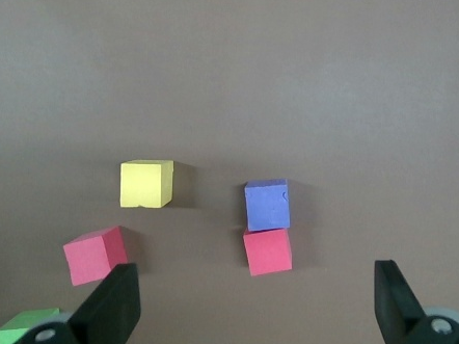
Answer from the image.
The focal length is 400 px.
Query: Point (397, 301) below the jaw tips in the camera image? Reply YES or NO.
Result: YES.
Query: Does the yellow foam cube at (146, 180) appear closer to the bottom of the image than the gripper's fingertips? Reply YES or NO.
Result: NO.
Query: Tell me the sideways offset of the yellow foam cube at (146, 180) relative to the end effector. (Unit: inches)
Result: 7.0 inches left to line up with the yellow foam cube at (146, 180).
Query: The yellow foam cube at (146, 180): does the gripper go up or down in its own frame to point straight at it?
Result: In gripper coordinates, pointing straight at the yellow foam cube at (146, 180) requires the gripper to move down.
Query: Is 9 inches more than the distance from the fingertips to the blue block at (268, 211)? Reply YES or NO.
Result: NO
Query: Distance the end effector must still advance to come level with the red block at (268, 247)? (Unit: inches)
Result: 15.0 inches more.
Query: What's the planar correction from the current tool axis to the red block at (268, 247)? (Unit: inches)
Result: Aligning the claw with the red block at (268, 247) in gripper coordinates takes 0.3 inches left and 6.5 inches down.
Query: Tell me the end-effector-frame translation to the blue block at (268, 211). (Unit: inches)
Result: Using the gripper's own axes, the move from the fingertips to the blue block at (268, 211) is 0.3 inches left, 4.5 inches down and 15.4 inches forward.
